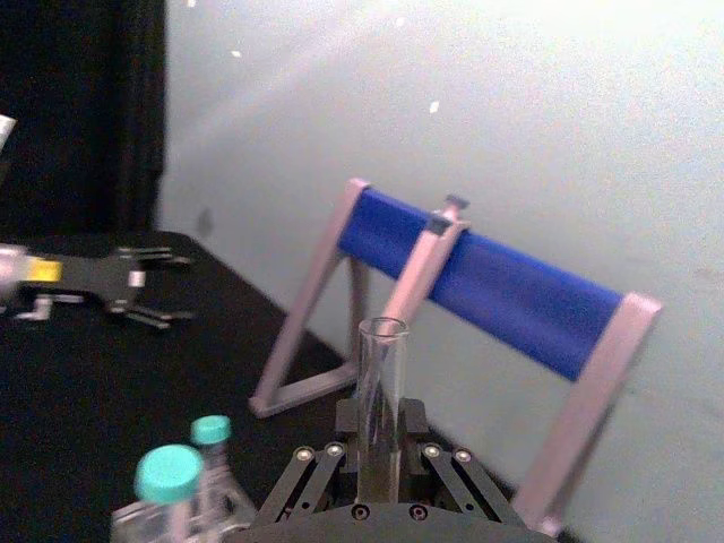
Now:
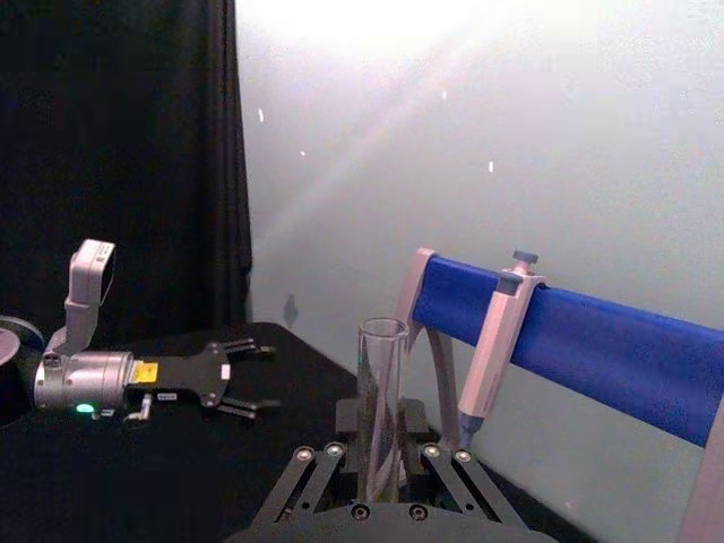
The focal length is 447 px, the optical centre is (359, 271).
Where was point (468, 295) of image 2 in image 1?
[397, 231]
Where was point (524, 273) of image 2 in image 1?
[453, 217]
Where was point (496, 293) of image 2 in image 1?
[424, 233]
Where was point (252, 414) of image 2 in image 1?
[163, 324]
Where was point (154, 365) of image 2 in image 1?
[53, 264]
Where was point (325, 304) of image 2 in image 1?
[244, 222]
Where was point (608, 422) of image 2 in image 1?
[498, 356]
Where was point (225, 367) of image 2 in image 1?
[136, 274]
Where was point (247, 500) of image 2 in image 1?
[155, 408]
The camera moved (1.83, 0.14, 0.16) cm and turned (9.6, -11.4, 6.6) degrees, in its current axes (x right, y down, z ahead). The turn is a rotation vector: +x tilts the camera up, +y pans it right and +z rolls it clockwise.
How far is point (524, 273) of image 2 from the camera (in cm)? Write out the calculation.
Same point in image 1: (453, 217)
Lens distortion: small
Without the rotation = (453, 217) rotated by (-9.6, 11.4, -6.6) degrees = (547, 275)
Parallax in x = 547 - 524 = 23 px
Pixels from centre = 547 - 359 = 188 px
Depth = (focal length · move right - pixels from centre · move ahead) / parallax = (447 · 1.83 - 188 · 0.16) / 23 = (818.01 - 30.08) / 23 = 787.93 / 23 = 34.3 cm
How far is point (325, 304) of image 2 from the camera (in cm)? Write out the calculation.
Same point in image 1: (244, 222)
Lens distortion: small
Without the rotation = (244, 222) rotated by (-9.6, 11.4, -6.6) degrees = (335, 306)
Parallax in x = 335 - 325 = 10 px
Pixels from centre = 335 - 359 = -24 px
Depth = (focal length · move right - pixels from centre · move ahead) / parallax = (447 · 1.83 - (-24) · 0.16) / 10 = (818.01 - (-3.84)) / 10 = 821.85 / 10 = 82.2 cm
